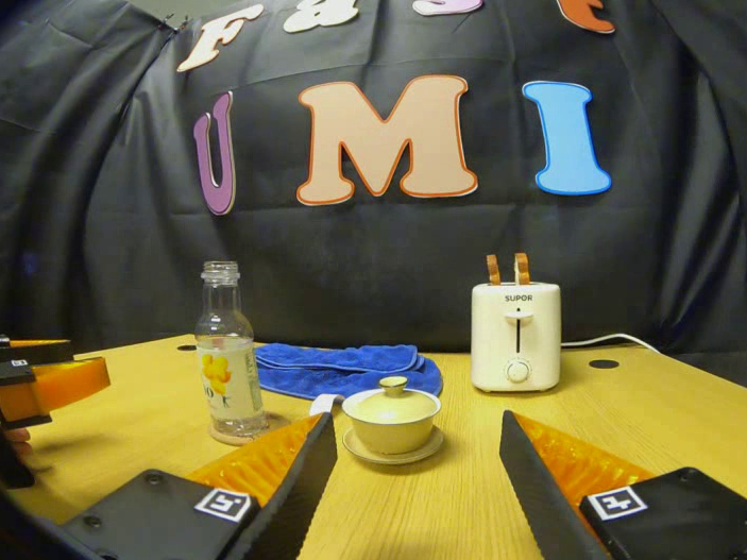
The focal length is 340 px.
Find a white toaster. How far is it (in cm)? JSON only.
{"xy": [516, 338], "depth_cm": 44.6}
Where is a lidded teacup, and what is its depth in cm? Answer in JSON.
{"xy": [392, 416], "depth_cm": 26.6}
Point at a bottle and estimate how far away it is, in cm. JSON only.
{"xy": [230, 359], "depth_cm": 27.9}
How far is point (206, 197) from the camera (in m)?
0.691
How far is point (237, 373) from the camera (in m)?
0.283
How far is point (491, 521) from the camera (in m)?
0.178
